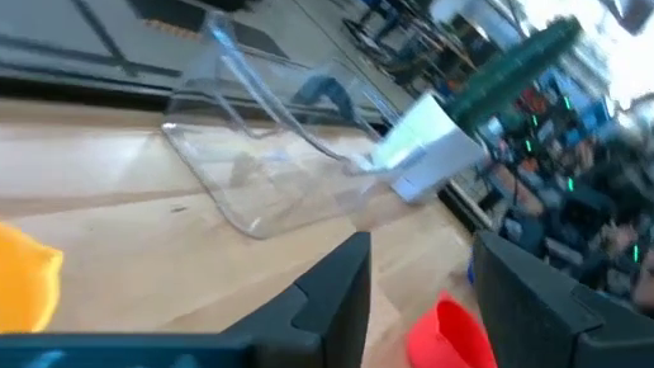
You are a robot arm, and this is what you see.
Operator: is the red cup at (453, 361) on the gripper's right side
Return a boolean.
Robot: true
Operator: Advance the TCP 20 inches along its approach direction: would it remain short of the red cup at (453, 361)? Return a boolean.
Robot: false
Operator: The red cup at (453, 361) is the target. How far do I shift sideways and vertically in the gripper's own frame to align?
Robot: right: 1.6 inches, down: 7.8 inches
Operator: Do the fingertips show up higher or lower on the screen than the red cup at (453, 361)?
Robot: higher
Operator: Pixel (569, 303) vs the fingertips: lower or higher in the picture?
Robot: lower
